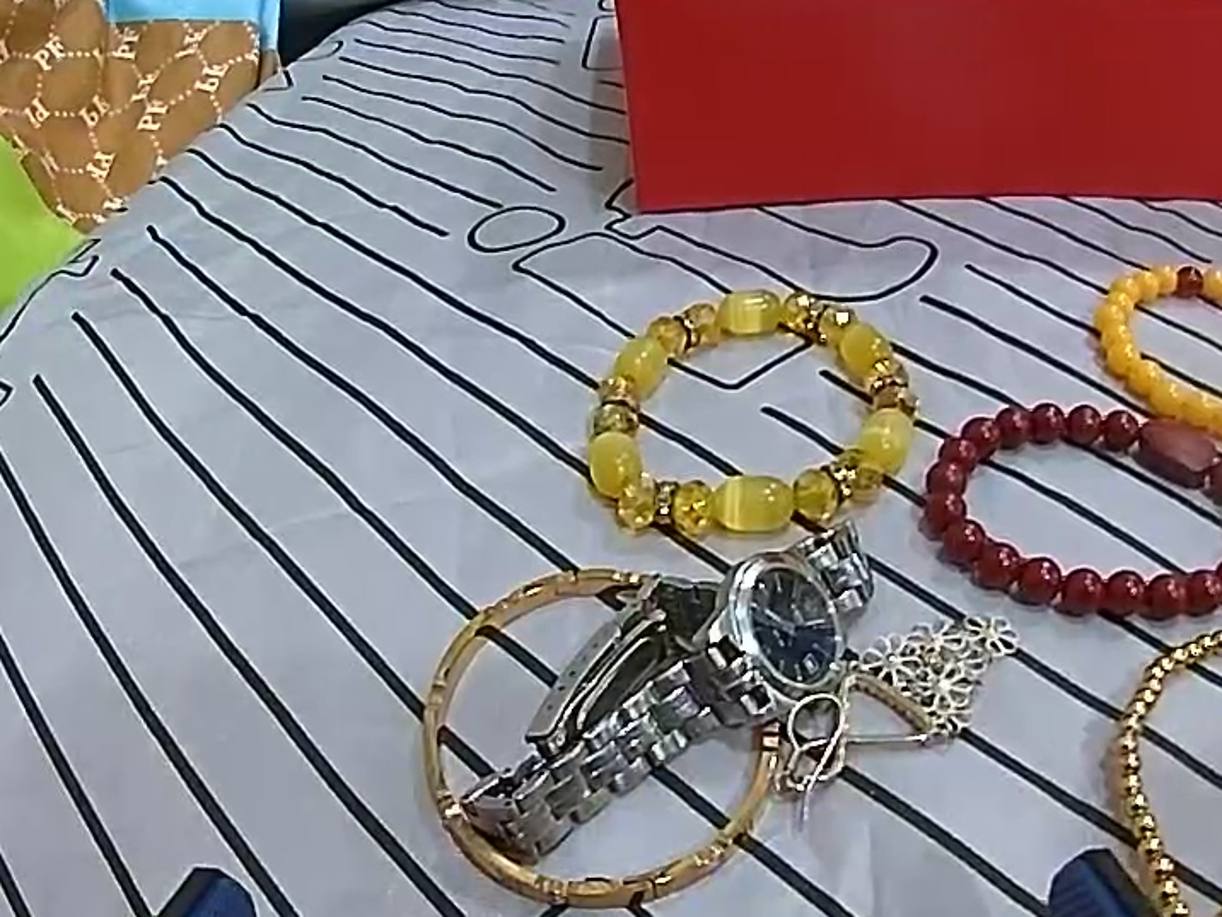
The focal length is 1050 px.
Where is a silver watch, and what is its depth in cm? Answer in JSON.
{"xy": [695, 658], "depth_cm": 15.1}
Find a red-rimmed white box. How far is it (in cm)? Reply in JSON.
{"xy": [809, 35], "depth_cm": 23.2}
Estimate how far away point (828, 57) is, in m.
0.235
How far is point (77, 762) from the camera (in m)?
0.158
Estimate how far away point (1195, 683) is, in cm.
15.3
